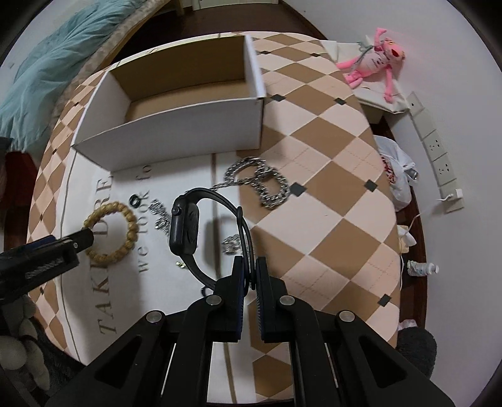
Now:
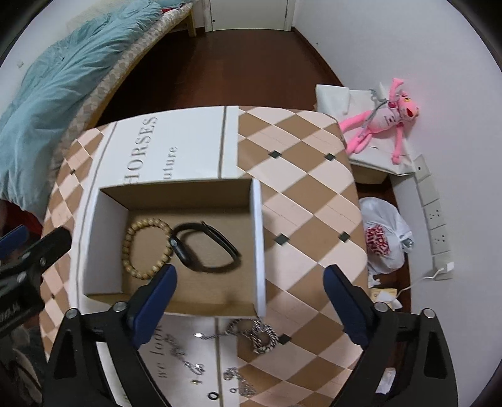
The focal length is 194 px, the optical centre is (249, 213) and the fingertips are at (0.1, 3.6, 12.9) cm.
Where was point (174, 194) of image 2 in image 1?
[173, 70]
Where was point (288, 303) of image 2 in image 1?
[295, 147]
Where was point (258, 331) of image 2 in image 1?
[263, 177]
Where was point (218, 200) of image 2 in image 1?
[215, 70]
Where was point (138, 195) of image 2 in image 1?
[139, 76]
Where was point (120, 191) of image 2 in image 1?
[126, 72]
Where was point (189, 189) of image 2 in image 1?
[188, 56]
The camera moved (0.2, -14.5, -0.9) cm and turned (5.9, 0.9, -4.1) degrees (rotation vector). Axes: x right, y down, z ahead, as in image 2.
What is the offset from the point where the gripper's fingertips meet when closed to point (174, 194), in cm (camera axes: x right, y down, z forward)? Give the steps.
In image 1: (173, 70)
Lens distortion: too large to triangulate
Depth: about 19.3 cm
Right of the camera: about -7.9 cm
Down from the camera: about -1.9 cm
Offset = (right, down, depth) - fingertips = (-7.9, -1.9, 19.3) - (0.1, 3.6, 12.9) = (-8.0, -5.5, 6.4) cm
Between the fingers? no
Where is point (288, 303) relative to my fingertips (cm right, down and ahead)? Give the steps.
In image 1: (295, 147)
Lens distortion: too large to triangulate
Depth: about 19.9 cm
Right of the camera: about 4.4 cm
Down from the camera: about 10.2 cm
Offset = (right, down, depth) - fingertips = (4.4, 10.2, 19.9) - (0.1, 3.6, 12.9) = (4.3, 6.6, 7.0) cm
Between the fingers? no
